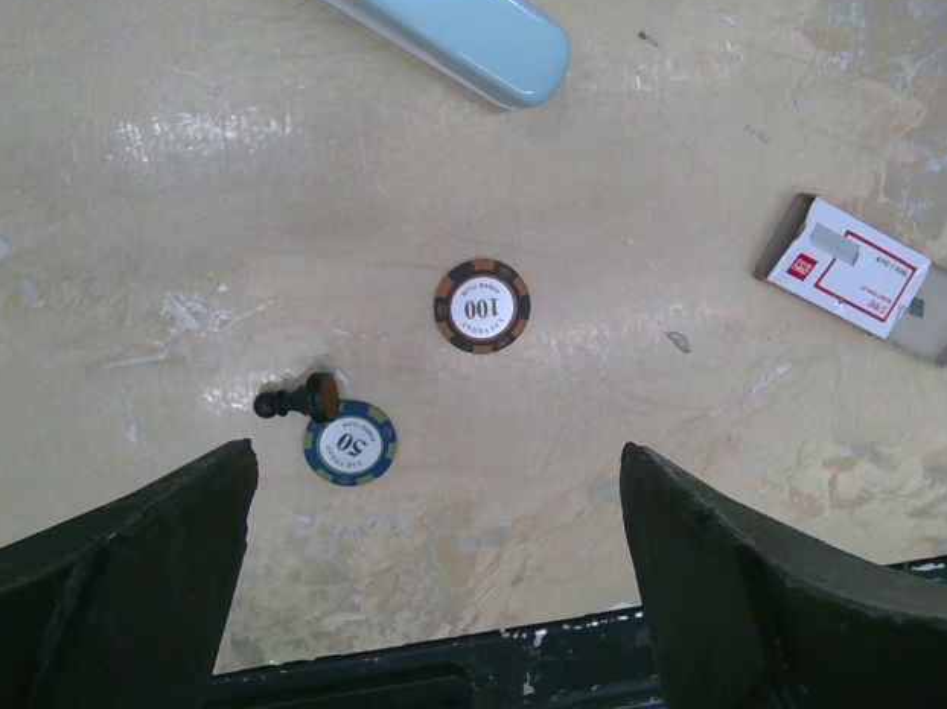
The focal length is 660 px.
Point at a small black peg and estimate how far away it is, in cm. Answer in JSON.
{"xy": [296, 393], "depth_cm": 26.3}
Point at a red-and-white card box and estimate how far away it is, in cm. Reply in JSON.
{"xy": [876, 280], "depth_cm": 27.8}
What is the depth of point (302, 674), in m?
0.316
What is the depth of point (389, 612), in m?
0.313
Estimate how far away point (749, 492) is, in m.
0.319
